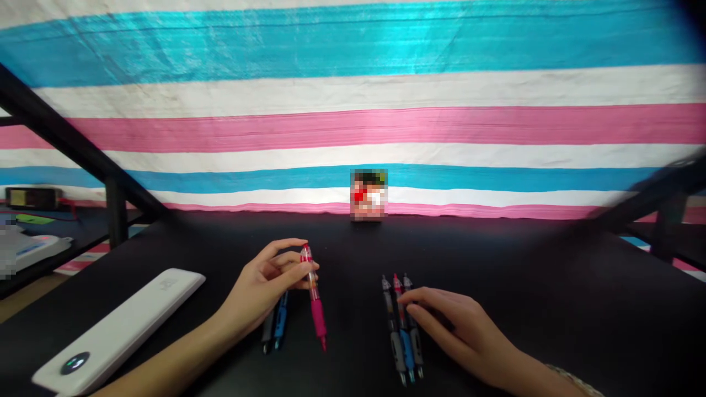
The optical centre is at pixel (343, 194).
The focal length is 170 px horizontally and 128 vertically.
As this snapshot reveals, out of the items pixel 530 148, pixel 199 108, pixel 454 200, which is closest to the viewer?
pixel 199 108

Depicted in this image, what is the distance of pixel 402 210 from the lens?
440mm

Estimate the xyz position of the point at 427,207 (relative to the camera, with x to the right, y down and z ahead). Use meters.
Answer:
(0.211, 0.042, 0.427)

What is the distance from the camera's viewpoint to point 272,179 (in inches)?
14.87

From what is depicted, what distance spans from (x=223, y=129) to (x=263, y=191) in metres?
0.184

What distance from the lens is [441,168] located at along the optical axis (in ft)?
1.158

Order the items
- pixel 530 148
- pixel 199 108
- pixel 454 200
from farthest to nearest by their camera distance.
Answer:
pixel 454 200 > pixel 530 148 > pixel 199 108

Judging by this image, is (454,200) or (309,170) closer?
(309,170)

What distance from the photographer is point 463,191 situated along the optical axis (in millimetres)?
383

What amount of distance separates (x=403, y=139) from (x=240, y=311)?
399 mm

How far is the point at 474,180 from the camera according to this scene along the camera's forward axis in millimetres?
367

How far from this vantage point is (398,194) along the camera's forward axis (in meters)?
0.412

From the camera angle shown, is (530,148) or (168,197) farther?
(168,197)

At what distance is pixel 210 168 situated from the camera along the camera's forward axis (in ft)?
1.096

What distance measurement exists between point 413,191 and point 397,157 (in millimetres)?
116

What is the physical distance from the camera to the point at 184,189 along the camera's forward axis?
397mm

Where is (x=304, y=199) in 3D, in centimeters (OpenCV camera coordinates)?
(-9.7, 1.6, 42.3)

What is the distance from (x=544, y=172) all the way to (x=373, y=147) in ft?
1.115

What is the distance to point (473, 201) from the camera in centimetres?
39.6

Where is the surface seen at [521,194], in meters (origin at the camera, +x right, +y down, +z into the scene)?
(0.393, 0.000, 0.375)

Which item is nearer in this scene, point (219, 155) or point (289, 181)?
point (219, 155)

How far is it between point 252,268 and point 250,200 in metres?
0.266

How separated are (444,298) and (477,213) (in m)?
0.344
